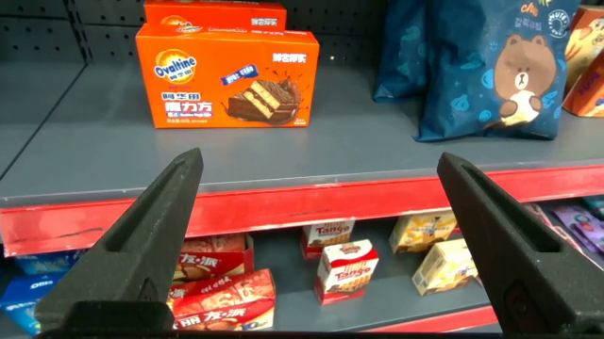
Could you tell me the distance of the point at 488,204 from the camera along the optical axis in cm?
9.2

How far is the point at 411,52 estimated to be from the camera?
431 millimetres

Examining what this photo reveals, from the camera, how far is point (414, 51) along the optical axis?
0.429 meters

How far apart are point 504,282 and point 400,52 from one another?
0.413m

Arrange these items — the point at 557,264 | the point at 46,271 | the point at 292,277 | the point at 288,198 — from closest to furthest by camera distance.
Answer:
the point at 557,264 → the point at 288,198 → the point at 46,271 → the point at 292,277

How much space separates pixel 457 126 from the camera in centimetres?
36.1

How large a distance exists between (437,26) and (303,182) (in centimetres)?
26.3

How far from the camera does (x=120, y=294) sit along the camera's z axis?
64mm

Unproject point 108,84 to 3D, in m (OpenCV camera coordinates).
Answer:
(-0.260, -0.114, 0.412)

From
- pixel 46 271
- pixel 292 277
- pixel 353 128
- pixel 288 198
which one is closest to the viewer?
pixel 288 198

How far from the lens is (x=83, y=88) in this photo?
39.6 cm

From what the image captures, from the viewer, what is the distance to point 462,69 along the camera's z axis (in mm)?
351

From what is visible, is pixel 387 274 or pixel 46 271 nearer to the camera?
pixel 46 271

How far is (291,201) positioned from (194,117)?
14.7cm

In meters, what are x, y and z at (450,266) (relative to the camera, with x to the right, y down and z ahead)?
(0.292, 0.191, 0.605)

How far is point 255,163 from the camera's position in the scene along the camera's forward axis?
1.044 feet

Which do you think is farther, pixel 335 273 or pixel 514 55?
pixel 335 273

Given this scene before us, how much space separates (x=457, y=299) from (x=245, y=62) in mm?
661

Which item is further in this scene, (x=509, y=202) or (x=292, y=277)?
(x=292, y=277)

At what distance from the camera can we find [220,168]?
0.305 meters

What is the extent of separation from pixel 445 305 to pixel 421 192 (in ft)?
1.474

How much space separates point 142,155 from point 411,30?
0.380m

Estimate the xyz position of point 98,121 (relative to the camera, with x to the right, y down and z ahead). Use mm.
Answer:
(-228, -53, 344)
